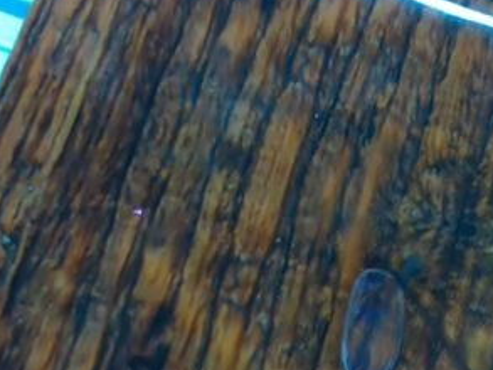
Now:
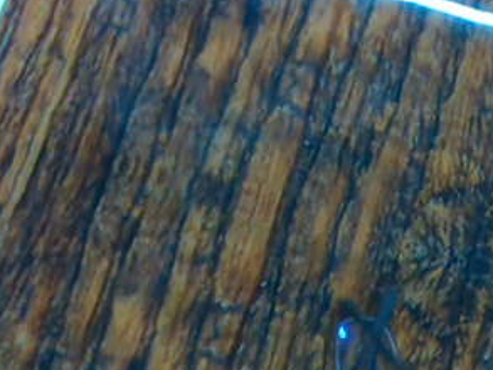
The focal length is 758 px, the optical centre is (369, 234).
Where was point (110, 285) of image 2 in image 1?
[141, 237]
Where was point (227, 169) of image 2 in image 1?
[246, 137]
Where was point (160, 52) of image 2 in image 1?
[186, 30]
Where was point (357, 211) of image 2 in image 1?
[361, 178]
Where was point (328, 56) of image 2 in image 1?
[337, 39]
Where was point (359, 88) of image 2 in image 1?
[363, 69]
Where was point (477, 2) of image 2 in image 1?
out of view
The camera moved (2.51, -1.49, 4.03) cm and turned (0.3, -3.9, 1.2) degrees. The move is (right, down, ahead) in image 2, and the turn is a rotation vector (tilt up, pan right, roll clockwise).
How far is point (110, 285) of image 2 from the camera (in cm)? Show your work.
Same point in image 1: (141, 237)
Lens distortion: small
With the camera's turn undone = (141, 237) rotated by (-0.3, 3.9, -1.2) degrees = (196, 245)
Disparity in x = 196 - 110 = 86 px
Pixels from centre = 196 - 369 = -173 px
Depth = (focal length * move right - pixels from centre * move ahead) / disparity = (758 * 2.51 - (-173) * 4.03) / 86 = (1902.58 - (-697.19)) / 86 = 2599.77 / 86 = 30.2 cm
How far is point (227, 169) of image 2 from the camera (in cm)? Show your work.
Same point in image 1: (246, 137)
Lens distortion: small
With the camera's turn undone = (246, 137) rotated by (-0.3, 3.9, -1.2) degrees = (297, 144)
Disparity in x = 297 - 227 = 70 px
Pixels from centre = 297 - 369 = -72 px
Depth = (focal length * move right - pixels from centre * move ahead) / disparity = (758 * 2.51 - (-72) * 4.03) / 70 = (1902.58 - (-290.16)) / 70 = 2192.74 / 70 = 31.3 cm
